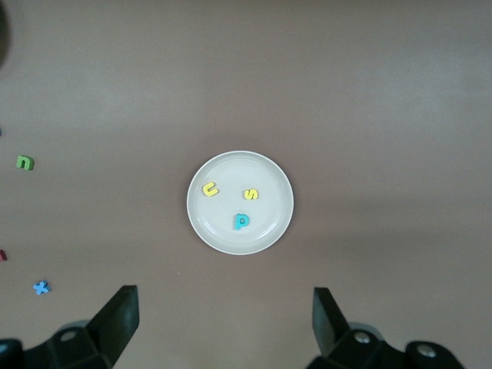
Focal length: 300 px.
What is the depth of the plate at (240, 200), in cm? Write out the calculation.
Physical size ≈ 19.8 cm
Edge pixels: (187, 202), (293, 202)
Apparent size = 293 - 187 = 106 px
Depth = focal length * physical size / apparent size = 300 * 19.8 / 106 = 56.0 cm
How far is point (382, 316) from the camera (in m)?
0.61
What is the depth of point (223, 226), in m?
0.58
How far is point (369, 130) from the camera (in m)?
0.56
